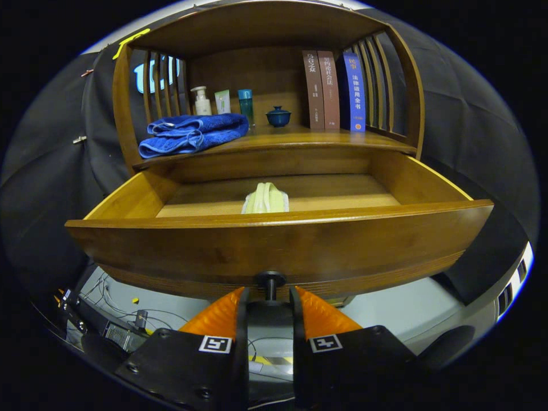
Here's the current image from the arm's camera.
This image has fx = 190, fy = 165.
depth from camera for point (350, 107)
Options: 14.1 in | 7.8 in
14.1 in
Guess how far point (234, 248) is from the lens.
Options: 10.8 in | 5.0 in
5.0 in
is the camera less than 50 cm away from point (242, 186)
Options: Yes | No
Yes
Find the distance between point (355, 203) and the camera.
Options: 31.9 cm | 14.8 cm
31.9 cm
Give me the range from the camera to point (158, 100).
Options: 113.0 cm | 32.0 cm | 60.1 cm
32.0 cm
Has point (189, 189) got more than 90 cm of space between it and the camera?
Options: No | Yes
No
